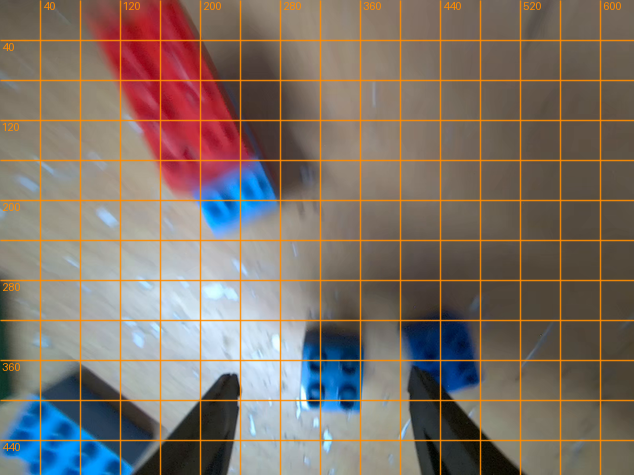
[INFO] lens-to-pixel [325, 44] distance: 5.8 inches
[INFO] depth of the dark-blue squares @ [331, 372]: 5.3 inches
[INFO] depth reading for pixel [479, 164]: 5.9 inches
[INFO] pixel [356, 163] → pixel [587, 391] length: 7.0 inches
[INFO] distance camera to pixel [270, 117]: 5.9 inches
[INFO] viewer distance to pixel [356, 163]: 5.9 inches
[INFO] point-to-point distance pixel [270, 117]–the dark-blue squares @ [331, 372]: 5.2 inches
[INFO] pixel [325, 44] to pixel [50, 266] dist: 7.8 inches
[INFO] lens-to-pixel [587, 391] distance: 6.0 inches
